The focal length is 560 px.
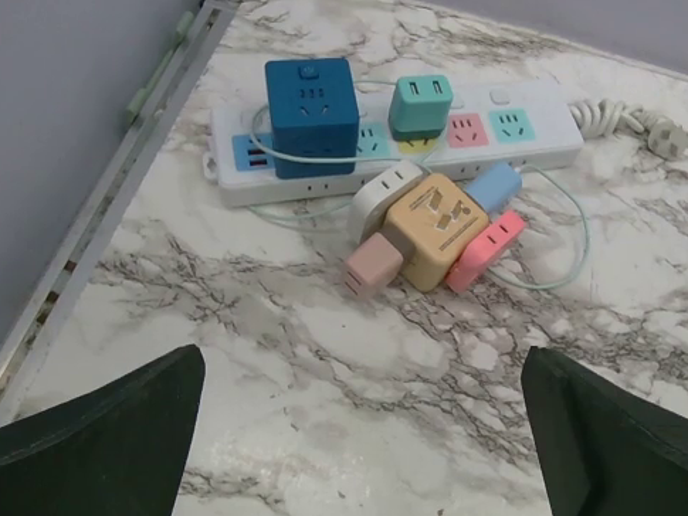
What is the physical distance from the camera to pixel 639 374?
1.303 feet

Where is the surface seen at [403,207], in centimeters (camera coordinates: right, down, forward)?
(4.2, -3.4, 38.4)

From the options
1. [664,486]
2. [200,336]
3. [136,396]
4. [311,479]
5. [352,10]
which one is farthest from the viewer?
[352,10]

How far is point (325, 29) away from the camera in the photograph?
54.5cm

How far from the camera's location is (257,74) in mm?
515

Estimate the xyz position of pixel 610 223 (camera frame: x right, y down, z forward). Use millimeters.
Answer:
(228, -30, 458)

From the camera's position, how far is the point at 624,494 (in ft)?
0.285

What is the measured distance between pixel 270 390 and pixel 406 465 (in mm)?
106

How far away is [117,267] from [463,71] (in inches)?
13.82

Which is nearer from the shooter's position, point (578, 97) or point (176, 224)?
point (176, 224)

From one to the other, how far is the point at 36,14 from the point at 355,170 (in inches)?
9.21

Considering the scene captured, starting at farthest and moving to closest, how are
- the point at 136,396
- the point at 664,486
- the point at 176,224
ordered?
1. the point at 176,224
2. the point at 136,396
3. the point at 664,486

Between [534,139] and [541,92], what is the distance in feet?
0.177

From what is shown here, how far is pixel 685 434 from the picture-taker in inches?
3.30

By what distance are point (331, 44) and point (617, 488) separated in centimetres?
51.1

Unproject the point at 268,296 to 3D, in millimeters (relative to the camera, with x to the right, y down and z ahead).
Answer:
(-55, 29, 417)

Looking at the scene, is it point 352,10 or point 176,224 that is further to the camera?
point 352,10

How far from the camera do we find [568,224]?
456mm

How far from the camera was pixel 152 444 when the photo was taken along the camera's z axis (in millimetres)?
119

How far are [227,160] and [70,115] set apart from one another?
128mm

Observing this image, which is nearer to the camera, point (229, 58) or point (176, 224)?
point (176, 224)

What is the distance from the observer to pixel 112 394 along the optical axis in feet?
0.359

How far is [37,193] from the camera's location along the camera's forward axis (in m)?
0.432
